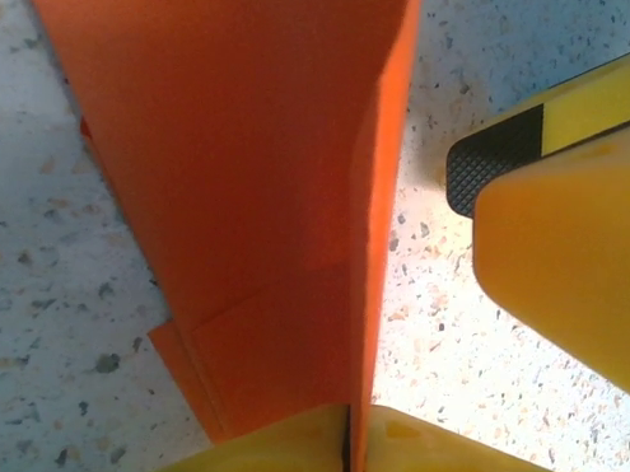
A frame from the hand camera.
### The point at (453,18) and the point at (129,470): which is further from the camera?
the point at (453,18)

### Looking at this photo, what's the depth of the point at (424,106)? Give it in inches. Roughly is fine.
4 inches

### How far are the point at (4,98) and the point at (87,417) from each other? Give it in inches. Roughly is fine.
2 inches

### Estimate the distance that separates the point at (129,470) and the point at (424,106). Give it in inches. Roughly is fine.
4 inches

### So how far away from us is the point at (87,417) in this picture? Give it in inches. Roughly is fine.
3 inches

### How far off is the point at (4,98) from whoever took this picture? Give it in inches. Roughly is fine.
3 inches

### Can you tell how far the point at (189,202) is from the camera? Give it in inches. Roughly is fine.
3 inches

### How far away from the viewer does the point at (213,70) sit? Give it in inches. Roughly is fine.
3 inches

